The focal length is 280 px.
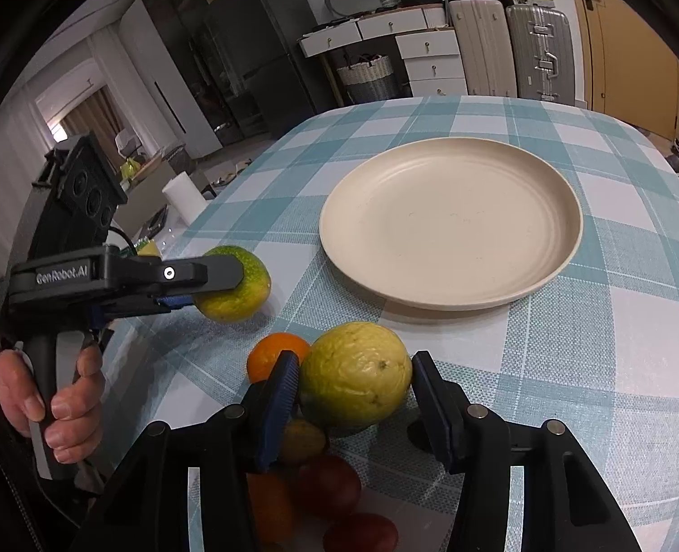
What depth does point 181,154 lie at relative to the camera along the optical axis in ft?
4.626

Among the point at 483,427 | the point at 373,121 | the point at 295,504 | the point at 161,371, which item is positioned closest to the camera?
the point at 483,427

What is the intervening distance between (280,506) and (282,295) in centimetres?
15.4

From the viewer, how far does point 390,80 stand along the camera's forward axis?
61.69 inches

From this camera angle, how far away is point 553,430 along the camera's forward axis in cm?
5.5

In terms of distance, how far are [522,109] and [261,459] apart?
51.7 centimetres

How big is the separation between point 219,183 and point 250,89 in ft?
2.977

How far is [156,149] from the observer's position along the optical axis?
2551mm

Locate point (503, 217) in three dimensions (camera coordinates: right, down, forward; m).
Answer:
(0.126, -0.047, 0.183)

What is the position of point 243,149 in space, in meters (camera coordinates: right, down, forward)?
(-0.982, -1.284, 2.474)

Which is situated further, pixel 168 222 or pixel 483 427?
pixel 168 222

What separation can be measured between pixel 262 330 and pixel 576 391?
21.3cm

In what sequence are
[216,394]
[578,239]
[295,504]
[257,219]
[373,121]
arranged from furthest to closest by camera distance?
[373,121]
[257,219]
[216,394]
[578,239]
[295,504]

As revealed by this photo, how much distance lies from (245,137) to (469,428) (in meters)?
3.129

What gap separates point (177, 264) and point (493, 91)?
1.851m

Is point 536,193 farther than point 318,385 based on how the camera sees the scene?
Yes

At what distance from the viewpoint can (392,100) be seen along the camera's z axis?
1.574ft

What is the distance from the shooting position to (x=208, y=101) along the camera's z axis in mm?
2307

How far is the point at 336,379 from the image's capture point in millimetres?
103

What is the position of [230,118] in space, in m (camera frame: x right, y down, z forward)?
(-1.186, -1.695, 2.452)

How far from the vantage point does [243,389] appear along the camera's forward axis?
172 mm

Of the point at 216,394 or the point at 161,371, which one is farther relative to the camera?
the point at 161,371

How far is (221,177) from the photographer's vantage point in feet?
6.763
